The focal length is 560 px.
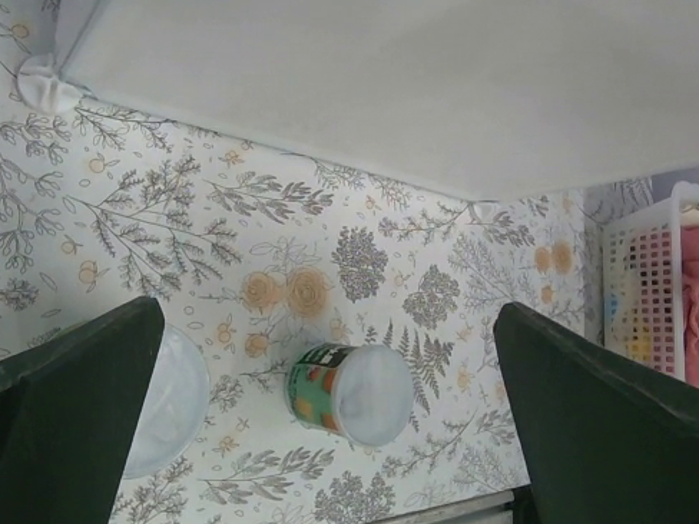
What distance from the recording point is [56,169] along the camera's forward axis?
1.082 feet

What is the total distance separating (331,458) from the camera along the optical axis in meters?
0.44

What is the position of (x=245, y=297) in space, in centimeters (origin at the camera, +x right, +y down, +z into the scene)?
(-7.5, 2.5, 40.2)

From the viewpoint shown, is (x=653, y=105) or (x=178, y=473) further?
(x=178, y=473)

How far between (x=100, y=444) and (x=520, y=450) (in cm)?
54.1

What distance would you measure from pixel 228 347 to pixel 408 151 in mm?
195

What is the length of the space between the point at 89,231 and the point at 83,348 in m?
0.26

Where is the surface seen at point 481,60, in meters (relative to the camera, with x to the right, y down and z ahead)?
(0.066, -0.101, 0.277)

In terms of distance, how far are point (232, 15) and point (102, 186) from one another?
0.16 metres

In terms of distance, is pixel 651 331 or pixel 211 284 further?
pixel 651 331

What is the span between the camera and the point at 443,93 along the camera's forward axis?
0.32 meters

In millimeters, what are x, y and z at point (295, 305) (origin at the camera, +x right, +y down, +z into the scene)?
(-41, 33, 428)

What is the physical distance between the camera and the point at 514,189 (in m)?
0.51

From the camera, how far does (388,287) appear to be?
487 mm

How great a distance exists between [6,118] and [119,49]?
0.309ft

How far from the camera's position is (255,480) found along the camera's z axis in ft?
1.30

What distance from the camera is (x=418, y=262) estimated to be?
51.2 centimetres

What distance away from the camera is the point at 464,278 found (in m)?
0.55

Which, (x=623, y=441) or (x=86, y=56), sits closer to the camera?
(x=623, y=441)

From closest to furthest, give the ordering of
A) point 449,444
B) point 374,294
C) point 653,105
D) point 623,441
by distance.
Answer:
point 623,441, point 653,105, point 374,294, point 449,444

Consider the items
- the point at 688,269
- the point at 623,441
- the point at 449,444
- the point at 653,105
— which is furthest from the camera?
the point at 688,269

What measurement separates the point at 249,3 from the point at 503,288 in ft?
1.40

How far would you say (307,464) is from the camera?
423 millimetres
